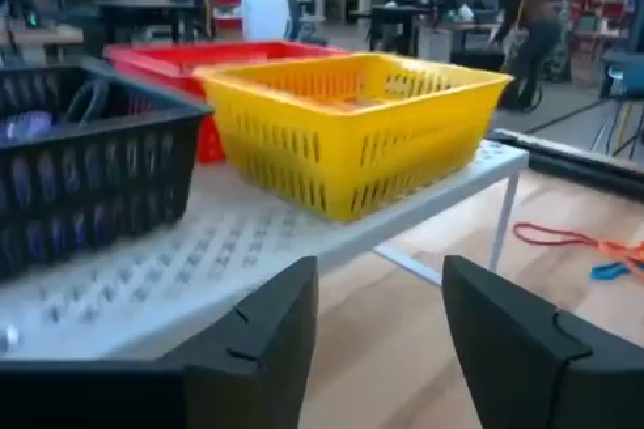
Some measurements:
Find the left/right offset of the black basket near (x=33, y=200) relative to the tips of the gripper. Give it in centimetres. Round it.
Something like 12 cm to the left.
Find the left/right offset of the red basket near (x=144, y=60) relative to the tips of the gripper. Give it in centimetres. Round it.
Something like 15 cm to the left.
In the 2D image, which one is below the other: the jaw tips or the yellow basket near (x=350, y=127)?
The jaw tips appear below the yellow basket near (x=350, y=127) in the 2D image.
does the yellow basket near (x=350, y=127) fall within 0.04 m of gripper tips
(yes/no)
no
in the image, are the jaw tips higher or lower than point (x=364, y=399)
In the image, the jaw tips appear higher than point (x=364, y=399).
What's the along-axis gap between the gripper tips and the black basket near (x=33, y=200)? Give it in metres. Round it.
Looks like 0.04 m.
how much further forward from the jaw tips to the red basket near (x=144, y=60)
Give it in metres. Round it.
0.20 m more.
